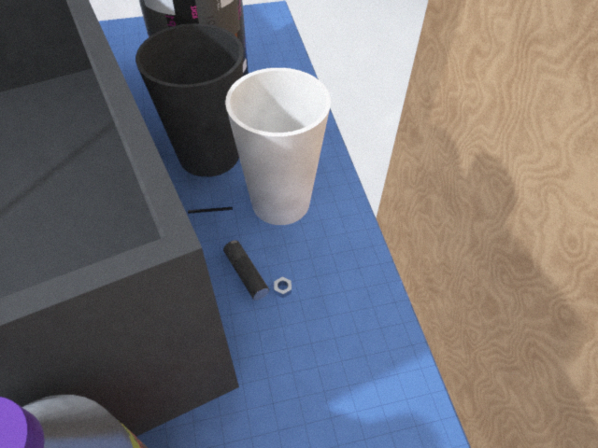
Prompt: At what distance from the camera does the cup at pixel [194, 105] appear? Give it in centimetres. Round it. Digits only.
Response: 36

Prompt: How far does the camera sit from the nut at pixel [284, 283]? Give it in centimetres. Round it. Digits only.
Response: 37

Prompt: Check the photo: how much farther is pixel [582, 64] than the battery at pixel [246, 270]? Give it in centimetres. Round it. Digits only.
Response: 7

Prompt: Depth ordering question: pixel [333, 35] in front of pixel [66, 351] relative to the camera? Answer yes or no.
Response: no

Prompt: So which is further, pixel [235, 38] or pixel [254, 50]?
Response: pixel [254, 50]

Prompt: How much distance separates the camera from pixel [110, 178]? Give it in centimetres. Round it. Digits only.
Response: 43

